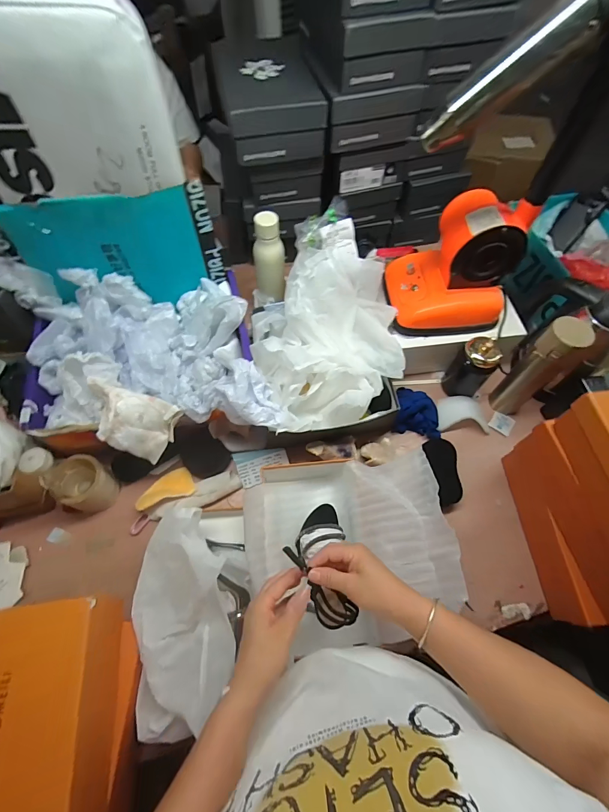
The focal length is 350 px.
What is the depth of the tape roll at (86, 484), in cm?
65.0
